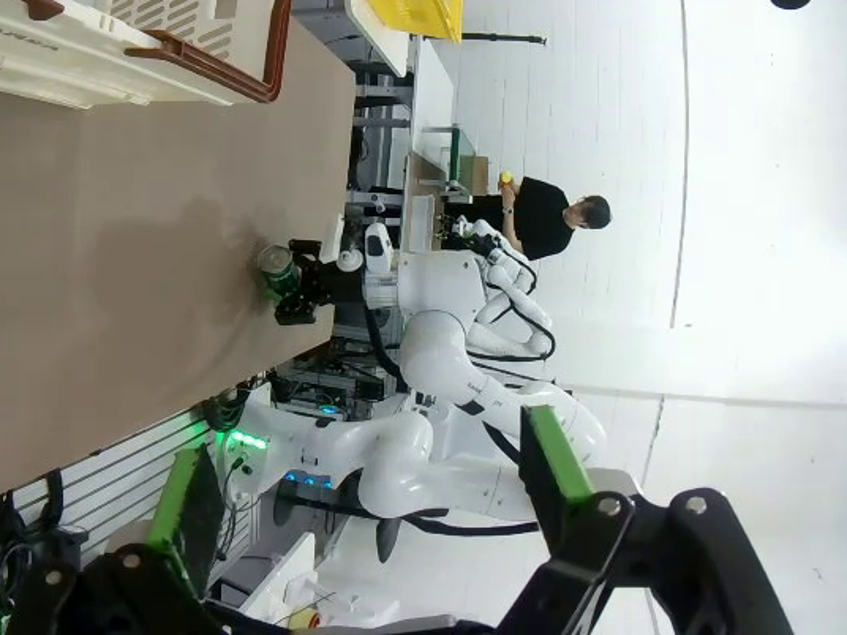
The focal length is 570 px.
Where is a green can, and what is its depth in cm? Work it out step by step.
Pixel: (277, 264)
Endpoints: (267, 247), (292, 293)
Apparent size = √((292 − 267)² + (293 − 247)²) = 52 px
Real size ≈ 8.2 cm
Distance from the camera = focal length × real size ÷ apparent size = 570 × 8.2 ÷ 52 = 89.9 cm
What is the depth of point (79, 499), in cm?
70.4
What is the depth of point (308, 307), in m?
0.89
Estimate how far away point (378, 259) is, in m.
0.83
